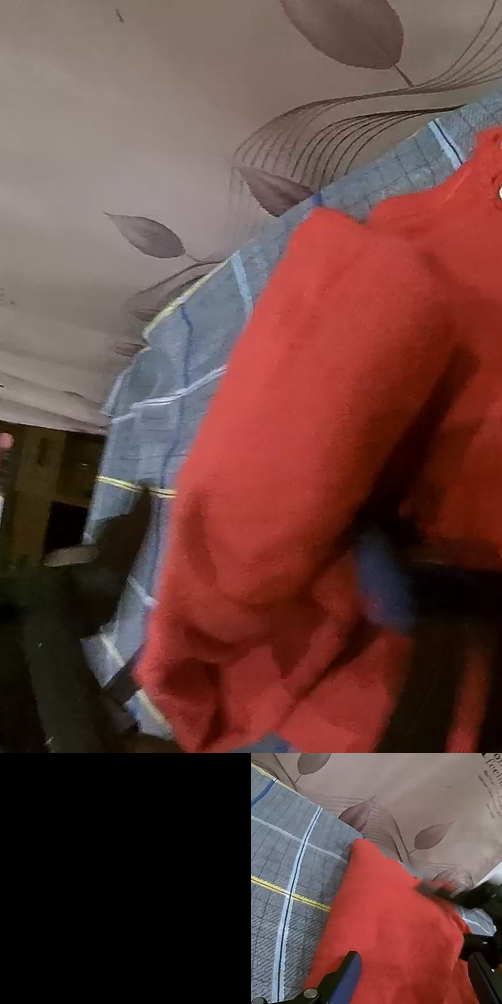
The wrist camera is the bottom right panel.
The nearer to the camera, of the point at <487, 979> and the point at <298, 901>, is the point at <487, 979>.
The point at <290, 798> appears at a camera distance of 292 mm.
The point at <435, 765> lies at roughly 311 mm from the camera.
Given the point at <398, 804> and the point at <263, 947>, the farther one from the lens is the point at <398, 804>.
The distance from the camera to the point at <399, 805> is 363 mm.
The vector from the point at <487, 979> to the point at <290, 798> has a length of 351 mm.
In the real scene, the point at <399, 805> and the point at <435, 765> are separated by 106 mm, point to point.
